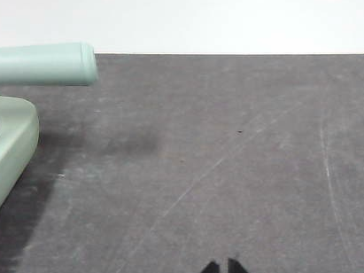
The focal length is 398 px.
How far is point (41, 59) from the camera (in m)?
0.289
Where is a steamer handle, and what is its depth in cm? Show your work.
Position in the image: (38, 62)
Edges: (38, 45), (38, 84)
Apparent span = 84 - 45 = 39 px
Actual span ~ 2.8 cm
Depth = focal length * actual span / apparent span = 398 * 2.8 / 39 = 28.6 cm
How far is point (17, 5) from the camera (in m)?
0.630
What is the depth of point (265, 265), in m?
0.285
